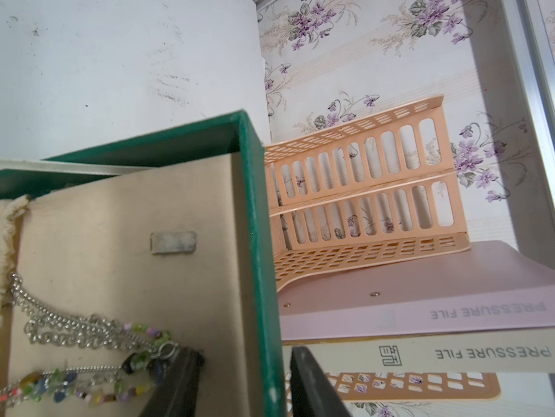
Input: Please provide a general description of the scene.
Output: An open box with a pale interior holds beaded and chain jewellery, along with a small rectangular piece. Beside it are a slotted plastic rack and two items labelled as pressure files, set against a floral-patterned surface. Two dark gripper fingers are visible at the lower edge of the view.
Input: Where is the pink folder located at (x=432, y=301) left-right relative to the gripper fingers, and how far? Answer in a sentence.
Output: The lateral offset of the pink folder located at (x=432, y=301) from the gripper fingertips is 0.131 metres right.
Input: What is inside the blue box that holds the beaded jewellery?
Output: The box holding the beaded jewellery is green rather than blue, and it also contains a small pale rectangular piece.
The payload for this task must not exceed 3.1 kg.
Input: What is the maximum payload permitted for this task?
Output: The maximum permitted payload is 3.1 kg.
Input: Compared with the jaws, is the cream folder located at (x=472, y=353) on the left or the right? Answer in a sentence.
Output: To grasp the cream folder located at (x=472, y=353), the jaws have to slide right.
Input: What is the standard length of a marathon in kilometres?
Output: About 42.2 kilometres
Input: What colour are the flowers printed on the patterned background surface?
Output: The printed flowers are purple.
